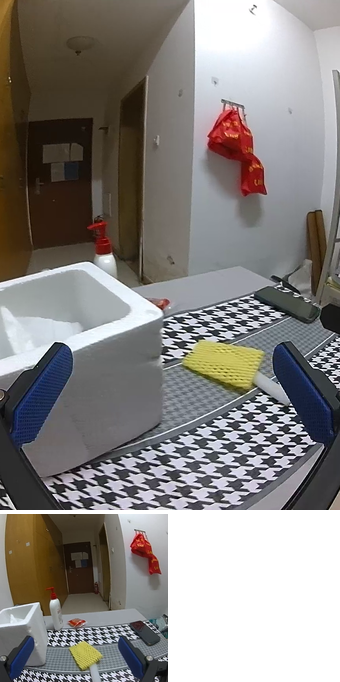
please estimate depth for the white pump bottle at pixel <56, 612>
around 0.425 m
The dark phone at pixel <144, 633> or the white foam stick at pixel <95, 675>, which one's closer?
the white foam stick
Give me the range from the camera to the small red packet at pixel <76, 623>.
around 0.460 m
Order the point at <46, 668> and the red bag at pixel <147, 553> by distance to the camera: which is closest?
the point at <46, 668>
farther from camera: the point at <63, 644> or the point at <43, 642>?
the point at <63, 644>
